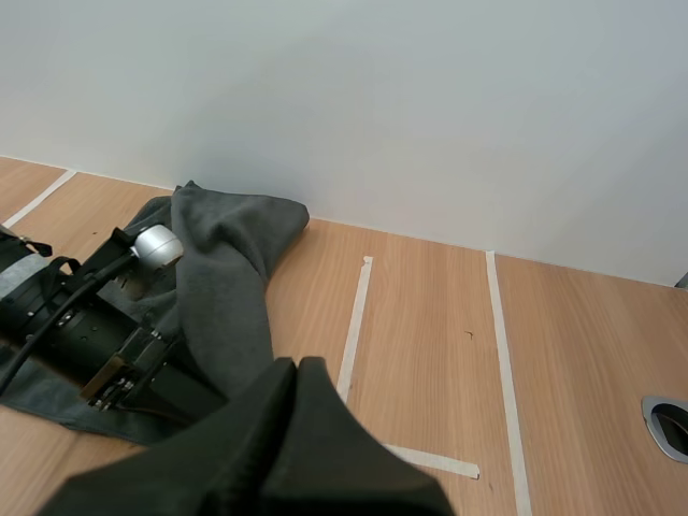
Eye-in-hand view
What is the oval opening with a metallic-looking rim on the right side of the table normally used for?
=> Passing cables through the table
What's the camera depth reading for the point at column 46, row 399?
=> 352 mm.
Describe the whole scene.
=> A wood-grain table with strips of pale tape on it stands against a plain white wall. A crumpled dark gray cloth lies on the left, with a black robotic arm reaching over it. Dark gripper fingers show at the bottom of the view.
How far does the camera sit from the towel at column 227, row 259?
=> 445 mm.
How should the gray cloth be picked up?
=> Pinch a raised fold of the fabric and lift it slowly, keeping clear of the black robot arm beside it.
